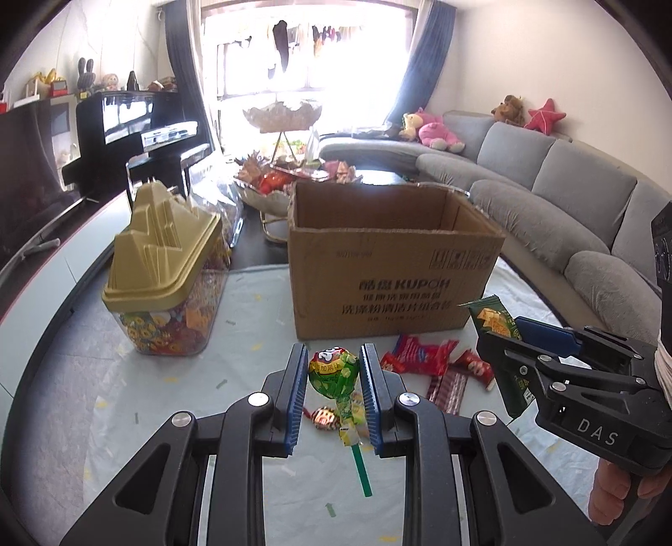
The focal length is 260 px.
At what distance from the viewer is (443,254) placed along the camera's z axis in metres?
0.240

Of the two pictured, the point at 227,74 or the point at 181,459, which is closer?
the point at 181,459

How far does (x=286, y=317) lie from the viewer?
1.121 feet

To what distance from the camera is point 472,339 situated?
314mm

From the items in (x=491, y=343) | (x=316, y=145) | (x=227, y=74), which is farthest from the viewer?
(x=227, y=74)

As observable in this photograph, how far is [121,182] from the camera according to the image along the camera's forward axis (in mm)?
1082

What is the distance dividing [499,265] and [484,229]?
0.235 m

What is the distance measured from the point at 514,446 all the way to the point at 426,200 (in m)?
0.360

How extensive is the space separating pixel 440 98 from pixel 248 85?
278.3 centimetres

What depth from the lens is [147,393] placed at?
0.227 m

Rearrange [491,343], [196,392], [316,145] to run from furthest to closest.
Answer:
[316,145] > [196,392] > [491,343]

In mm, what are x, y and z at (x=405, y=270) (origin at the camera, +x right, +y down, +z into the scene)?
(72, -16, 250)

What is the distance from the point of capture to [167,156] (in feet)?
4.875

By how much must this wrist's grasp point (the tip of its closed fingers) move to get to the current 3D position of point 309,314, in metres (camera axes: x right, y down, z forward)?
(-0.026, -0.004, 0.151)

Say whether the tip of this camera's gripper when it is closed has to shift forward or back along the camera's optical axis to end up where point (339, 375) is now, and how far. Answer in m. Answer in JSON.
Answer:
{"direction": "back", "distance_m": 0.021}

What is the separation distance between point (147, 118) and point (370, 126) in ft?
6.514

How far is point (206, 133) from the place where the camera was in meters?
1.973

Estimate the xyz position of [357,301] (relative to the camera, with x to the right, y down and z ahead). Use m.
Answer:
(0.026, 0.016, 0.274)

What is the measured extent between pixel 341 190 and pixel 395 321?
187 mm

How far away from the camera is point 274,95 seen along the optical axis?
311.3cm

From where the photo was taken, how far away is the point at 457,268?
0.253 meters

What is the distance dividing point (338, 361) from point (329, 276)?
14.2cm

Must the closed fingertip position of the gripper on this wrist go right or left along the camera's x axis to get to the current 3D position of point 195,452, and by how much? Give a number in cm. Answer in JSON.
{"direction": "left", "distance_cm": 4.1}

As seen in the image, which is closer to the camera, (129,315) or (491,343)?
(491,343)

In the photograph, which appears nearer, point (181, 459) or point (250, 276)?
point (181, 459)

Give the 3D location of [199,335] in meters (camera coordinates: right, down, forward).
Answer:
(-0.163, 0.061, 0.282)

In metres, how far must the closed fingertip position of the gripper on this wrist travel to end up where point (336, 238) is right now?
0.119
